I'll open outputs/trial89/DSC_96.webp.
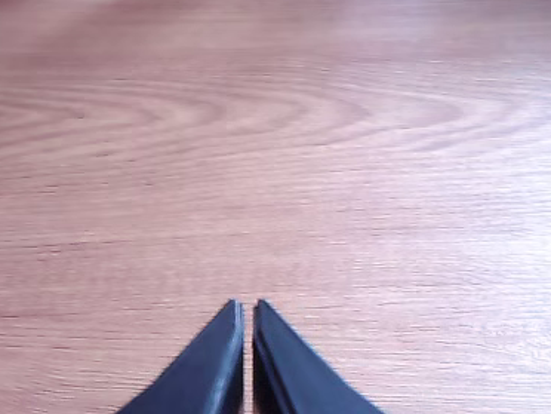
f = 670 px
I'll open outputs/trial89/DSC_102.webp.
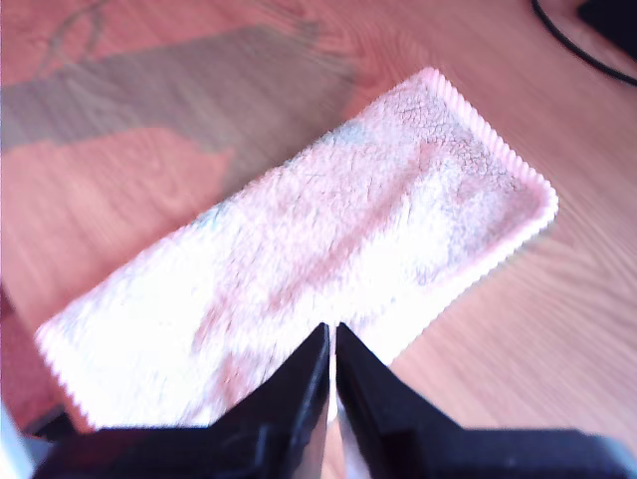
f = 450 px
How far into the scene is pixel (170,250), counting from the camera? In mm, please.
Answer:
263 mm
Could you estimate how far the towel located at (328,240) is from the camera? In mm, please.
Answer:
265 mm
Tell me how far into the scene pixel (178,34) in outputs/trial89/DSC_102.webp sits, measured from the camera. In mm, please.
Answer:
352 mm
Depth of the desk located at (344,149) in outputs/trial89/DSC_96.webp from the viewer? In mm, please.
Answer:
258 mm
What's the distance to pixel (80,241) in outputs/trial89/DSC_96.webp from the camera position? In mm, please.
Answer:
238 mm
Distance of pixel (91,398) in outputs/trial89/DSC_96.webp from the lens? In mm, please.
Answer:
199 mm
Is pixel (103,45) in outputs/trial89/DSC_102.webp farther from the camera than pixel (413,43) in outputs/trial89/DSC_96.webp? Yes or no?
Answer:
yes
